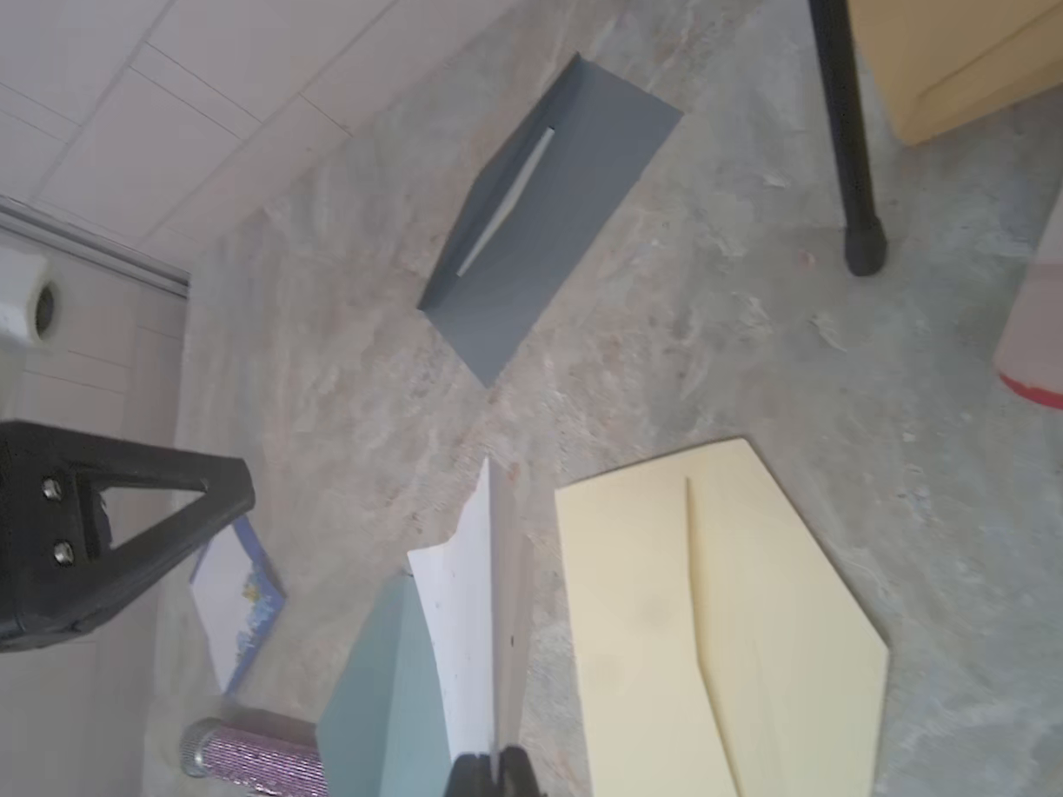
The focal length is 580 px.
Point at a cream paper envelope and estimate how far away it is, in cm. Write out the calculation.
Position in the image: (730, 647)
Edge pixels: (583, 705), (886, 666)
Size in the image = sqrt((886 - 583)^2 + (705 - 666)^2) = 305 px
Physical size ≈ 16.6 cm
Depth = focal length * physical size / size in the image = 580 * 16.6 / 305 = 31.6 cm
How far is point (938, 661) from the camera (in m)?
0.265
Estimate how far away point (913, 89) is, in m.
0.305
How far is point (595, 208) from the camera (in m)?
0.427
